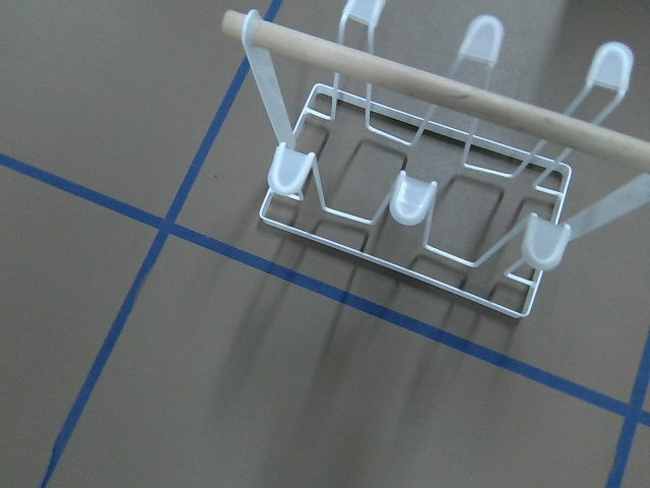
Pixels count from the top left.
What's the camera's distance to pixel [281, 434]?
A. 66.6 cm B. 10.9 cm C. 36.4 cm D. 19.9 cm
C

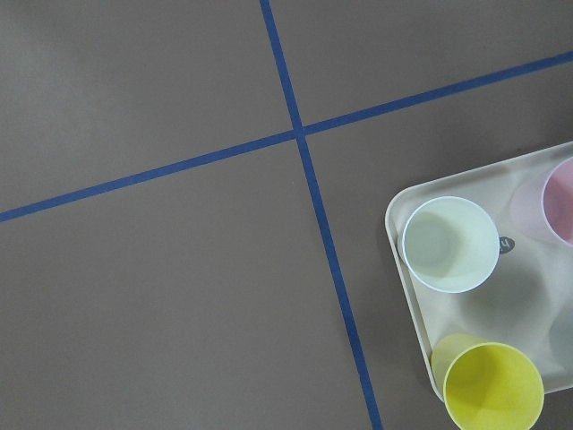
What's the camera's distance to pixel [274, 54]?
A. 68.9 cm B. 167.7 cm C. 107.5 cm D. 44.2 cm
D

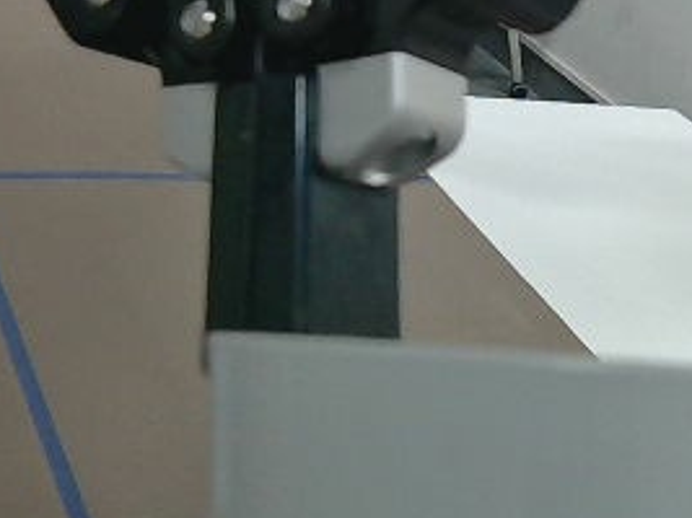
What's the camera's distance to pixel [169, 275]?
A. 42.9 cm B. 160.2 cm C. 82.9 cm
C

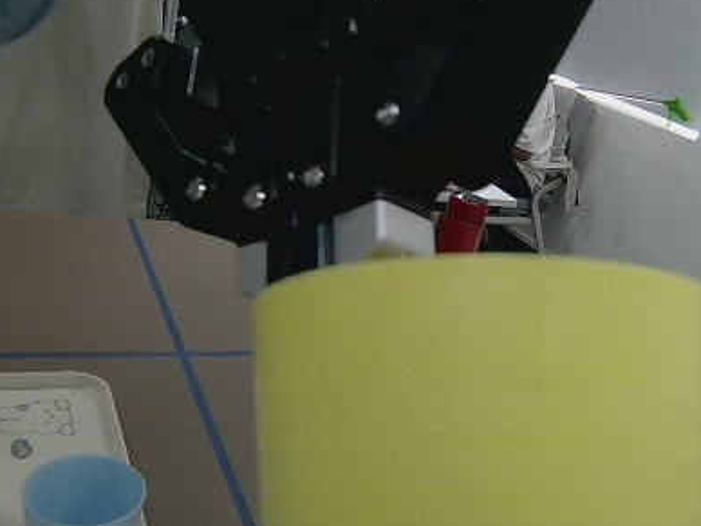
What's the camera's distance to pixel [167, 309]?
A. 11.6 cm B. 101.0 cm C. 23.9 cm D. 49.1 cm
B

